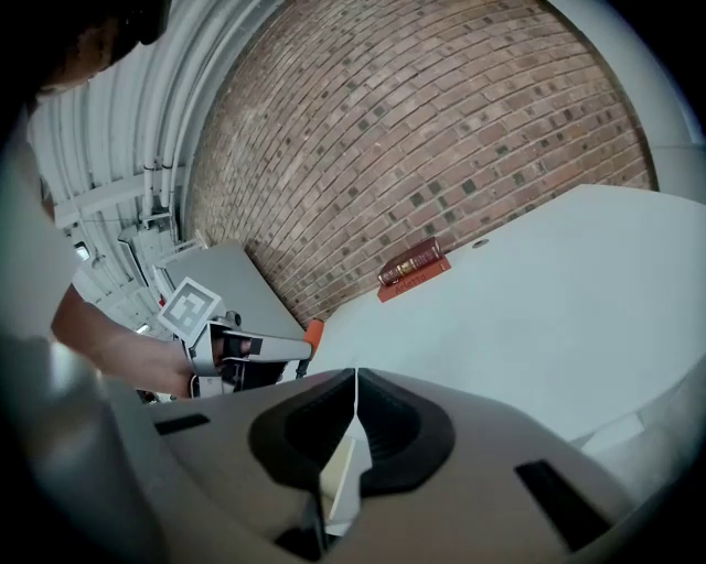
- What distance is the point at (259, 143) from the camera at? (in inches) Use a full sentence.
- The range from the camera to the point at (259, 143) is 26.0 in.
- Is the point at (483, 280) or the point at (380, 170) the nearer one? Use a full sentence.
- Out of the point at (483, 280) and the point at (380, 170), closest to the camera is the point at (483, 280).
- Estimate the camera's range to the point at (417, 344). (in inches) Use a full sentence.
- The point at (417, 344) sits 11.4 in from the camera.
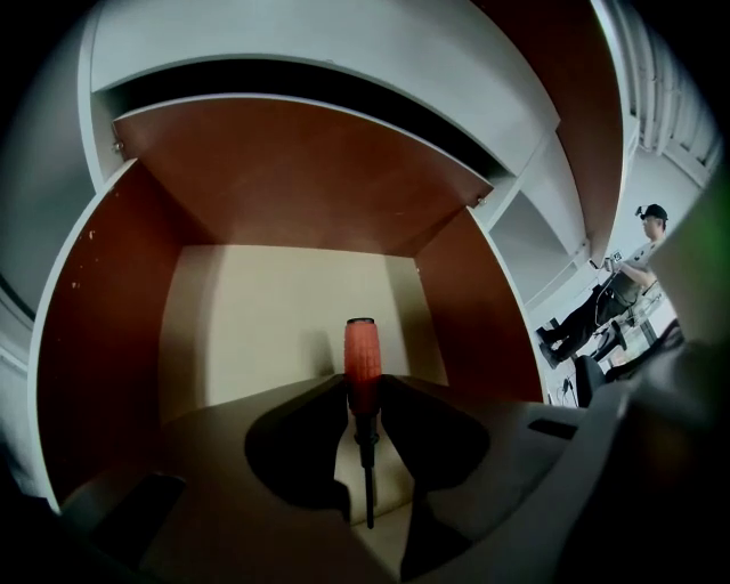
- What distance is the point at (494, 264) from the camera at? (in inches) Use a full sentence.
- The range from the camera to the point at (494, 264) is 5.0 in.
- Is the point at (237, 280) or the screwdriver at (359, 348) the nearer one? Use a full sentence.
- Out of the point at (237, 280) and the screwdriver at (359, 348), closest to the camera is the screwdriver at (359, 348).
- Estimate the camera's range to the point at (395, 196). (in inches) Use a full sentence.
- The point at (395, 196) sits 5.1 in from the camera.
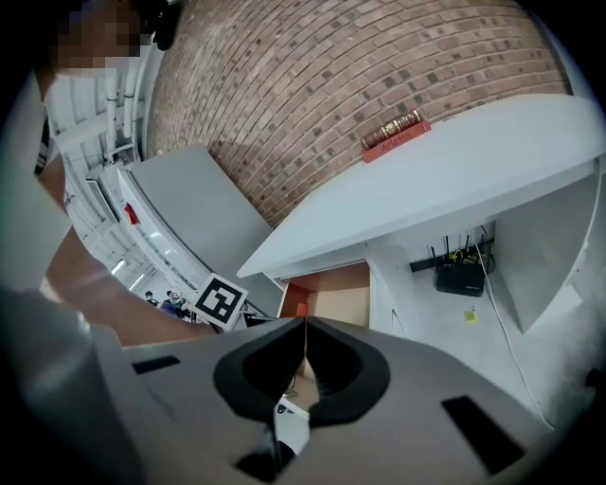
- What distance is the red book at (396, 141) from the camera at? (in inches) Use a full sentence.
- The range from the camera to the red book at (396, 141) is 13.8 in.
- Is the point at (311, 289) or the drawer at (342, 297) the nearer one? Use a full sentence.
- Out of the point at (311, 289) and the drawer at (342, 297), closest to the camera is the drawer at (342, 297).
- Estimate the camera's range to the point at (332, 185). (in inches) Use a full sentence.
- The point at (332, 185) sits 20.2 in from the camera.
